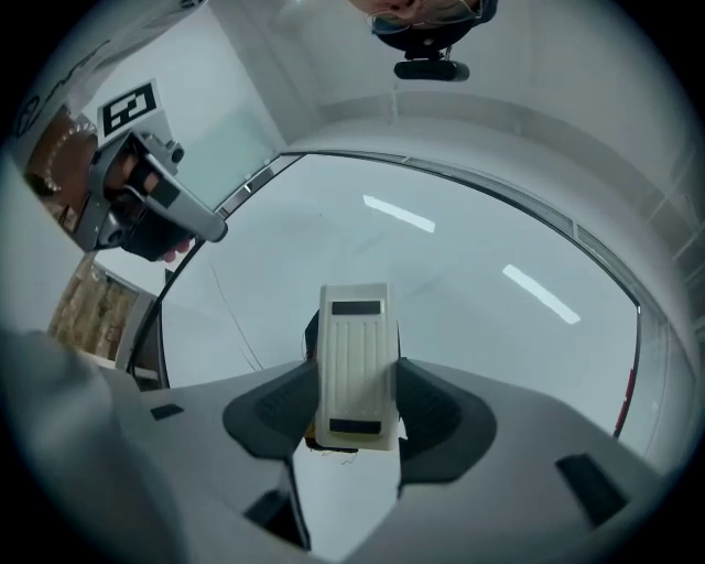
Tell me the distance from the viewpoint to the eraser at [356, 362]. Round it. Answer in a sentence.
The eraser at [356, 362] sits 9 cm from the camera.
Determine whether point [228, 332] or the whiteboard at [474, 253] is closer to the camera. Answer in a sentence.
In this photo, of point [228, 332] and the whiteboard at [474, 253], the one closer to the camera is the whiteboard at [474, 253].
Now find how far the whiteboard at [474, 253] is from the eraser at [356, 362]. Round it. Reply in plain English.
Straight-line distance, the eraser at [356, 362] to the whiteboard at [474, 253]: 25 cm.
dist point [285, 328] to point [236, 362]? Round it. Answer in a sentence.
Point [285, 328] and point [236, 362] sit about 13 cm from each other.
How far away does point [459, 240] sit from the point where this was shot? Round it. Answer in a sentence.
Point [459, 240] sits 24 cm from the camera.
